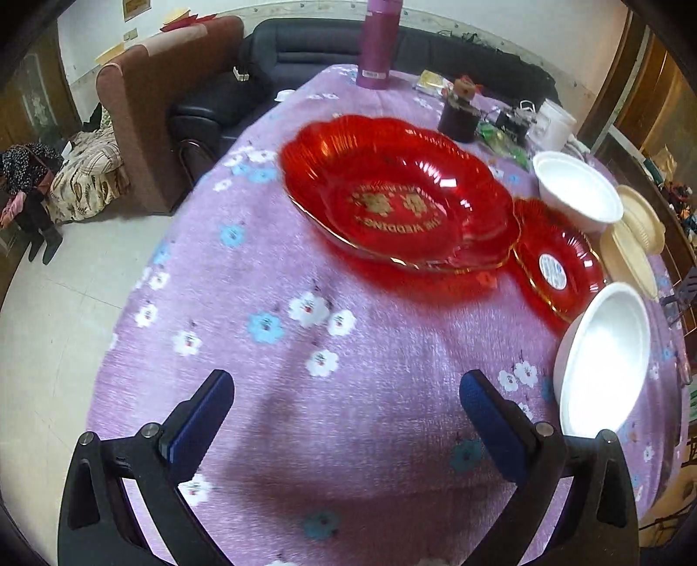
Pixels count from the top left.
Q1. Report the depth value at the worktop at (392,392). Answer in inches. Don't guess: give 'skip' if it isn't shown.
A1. Roughly 6.1 inches.

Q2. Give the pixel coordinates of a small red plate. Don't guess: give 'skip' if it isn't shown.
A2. (558,266)

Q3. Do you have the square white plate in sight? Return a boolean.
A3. False

